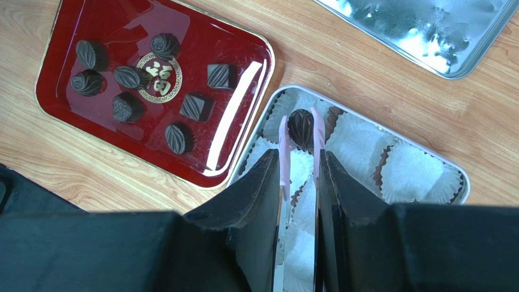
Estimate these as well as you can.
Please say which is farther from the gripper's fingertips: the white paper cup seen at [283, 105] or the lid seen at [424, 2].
The lid.
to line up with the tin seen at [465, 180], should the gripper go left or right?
Right.
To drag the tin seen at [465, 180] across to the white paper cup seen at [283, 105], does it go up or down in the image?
Up.
